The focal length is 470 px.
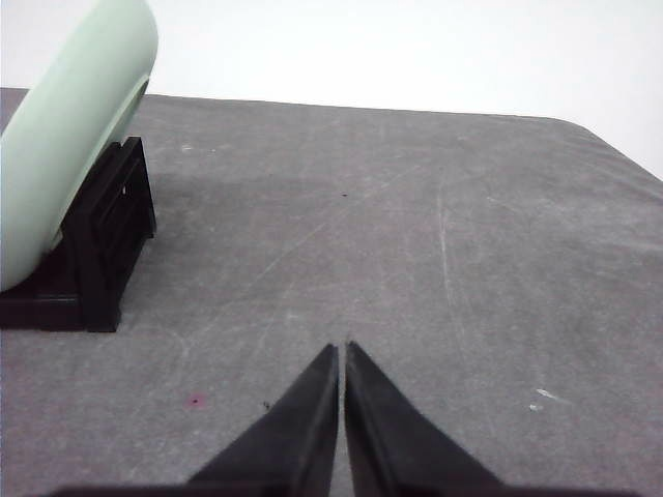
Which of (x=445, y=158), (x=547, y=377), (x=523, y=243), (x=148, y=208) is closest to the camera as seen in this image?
(x=547, y=377)

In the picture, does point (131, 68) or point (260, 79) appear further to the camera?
point (260, 79)

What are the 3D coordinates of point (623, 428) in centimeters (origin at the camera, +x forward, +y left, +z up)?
(25.5, -15.3, -9.8)

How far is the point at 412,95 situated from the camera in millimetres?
699

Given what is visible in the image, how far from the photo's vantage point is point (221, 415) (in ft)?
0.792

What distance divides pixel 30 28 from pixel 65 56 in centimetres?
55.3

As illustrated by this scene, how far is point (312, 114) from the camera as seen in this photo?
2.176ft

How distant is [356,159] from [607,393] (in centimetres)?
35.2

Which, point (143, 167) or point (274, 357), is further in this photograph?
point (143, 167)

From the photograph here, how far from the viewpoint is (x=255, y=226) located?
399mm

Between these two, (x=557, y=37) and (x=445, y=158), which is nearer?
(x=445, y=158)

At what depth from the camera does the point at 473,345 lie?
0.300 metres

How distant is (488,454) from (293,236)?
22.2cm

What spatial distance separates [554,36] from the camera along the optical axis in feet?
2.176

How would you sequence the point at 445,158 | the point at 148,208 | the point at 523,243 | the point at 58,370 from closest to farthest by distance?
the point at 58,370 < the point at 148,208 < the point at 523,243 < the point at 445,158

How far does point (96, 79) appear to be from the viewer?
0.687 ft

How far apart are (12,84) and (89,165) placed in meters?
0.570

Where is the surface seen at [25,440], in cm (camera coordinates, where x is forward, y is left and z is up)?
(22.0, 14.8, -9.1)

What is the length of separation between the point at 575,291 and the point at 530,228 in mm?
93

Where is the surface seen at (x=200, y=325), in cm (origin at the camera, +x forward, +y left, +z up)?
(29.4, 8.8, -4.9)

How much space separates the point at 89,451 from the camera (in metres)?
0.219

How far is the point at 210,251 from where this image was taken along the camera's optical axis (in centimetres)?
36.2

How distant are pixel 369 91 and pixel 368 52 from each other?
0.054m
